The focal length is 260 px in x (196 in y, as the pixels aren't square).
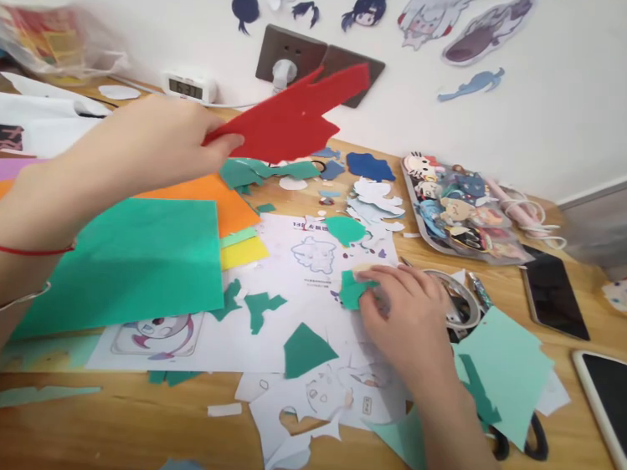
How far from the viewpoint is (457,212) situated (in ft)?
1.391

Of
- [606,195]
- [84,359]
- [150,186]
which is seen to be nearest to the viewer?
[150,186]

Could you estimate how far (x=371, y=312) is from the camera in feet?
0.925

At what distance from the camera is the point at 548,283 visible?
0.559m

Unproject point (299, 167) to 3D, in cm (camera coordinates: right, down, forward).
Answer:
(-2.2, -13.5, 37.9)

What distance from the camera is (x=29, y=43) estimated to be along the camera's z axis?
0.250 metres

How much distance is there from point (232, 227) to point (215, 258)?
5.0 cm

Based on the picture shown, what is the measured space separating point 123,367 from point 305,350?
0.149 m

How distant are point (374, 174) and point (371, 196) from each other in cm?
8.0

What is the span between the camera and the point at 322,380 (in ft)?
0.845

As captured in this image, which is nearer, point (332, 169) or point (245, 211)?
point (245, 211)

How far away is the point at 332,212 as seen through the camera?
1.211 ft

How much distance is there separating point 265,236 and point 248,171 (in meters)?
0.114

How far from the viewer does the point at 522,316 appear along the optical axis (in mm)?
398

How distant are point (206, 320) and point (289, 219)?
17.1cm

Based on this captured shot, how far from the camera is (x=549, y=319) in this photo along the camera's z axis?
1.630 feet

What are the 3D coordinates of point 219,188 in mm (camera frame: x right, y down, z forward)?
(-112, -75, 298)

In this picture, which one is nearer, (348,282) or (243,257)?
(243,257)

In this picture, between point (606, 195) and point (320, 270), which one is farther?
point (606, 195)

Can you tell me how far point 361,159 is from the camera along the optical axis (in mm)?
465

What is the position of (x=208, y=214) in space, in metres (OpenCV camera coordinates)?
(-0.112, -0.029, 0.271)

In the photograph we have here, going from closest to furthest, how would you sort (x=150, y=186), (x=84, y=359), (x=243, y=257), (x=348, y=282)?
(x=150, y=186) → (x=84, y=359) → (x=243, y=257) → (x=348, y=282)

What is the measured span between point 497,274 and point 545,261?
26.9 cm
